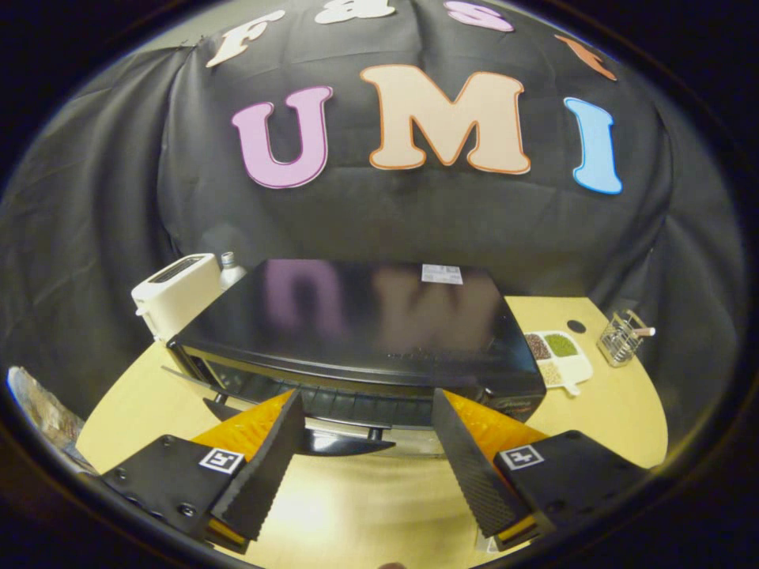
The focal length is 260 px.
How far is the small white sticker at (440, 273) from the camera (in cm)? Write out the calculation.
Actual size ≈ 4.9 cm
Endpoints: (421, 272), (462, 276)
Size in pixels = sqrt((462 - 421)^2 + (276 - 272)^2) = 41 px
Depth = focal length * actual size / size in pixels = 260 * 4.9 / 41 = 31.1 cm
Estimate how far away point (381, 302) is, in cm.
24.7
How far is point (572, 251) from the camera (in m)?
0.52
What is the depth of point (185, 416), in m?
0.30
